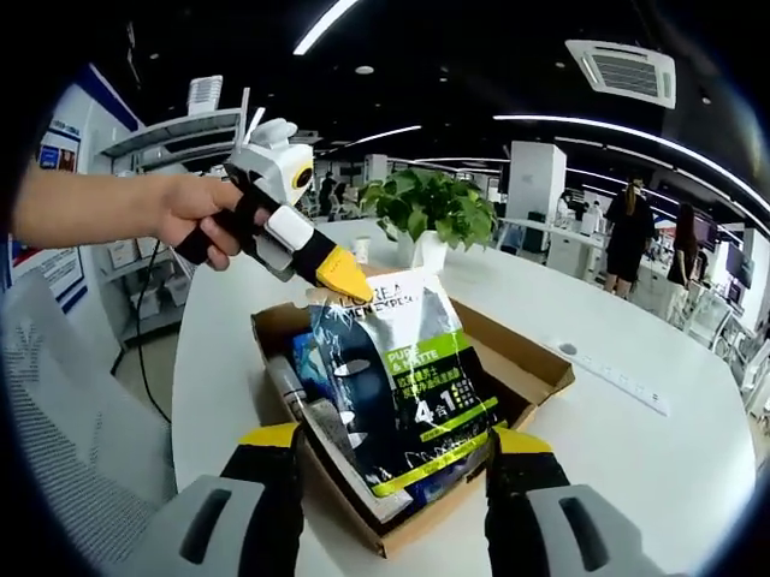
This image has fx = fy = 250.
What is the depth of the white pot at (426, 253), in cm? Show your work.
True size ≈ 13.9 cm
Edges: (398, 251), (446, 251)
Size in the image = 446 − 398 = 48 px
Distance from the camera = focal length × true size ÷ size in the image = 250 × 13.9 ÷ 48 = 72.4 cm
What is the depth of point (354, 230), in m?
1.388
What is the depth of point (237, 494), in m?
0.048
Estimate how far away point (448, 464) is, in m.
0.152
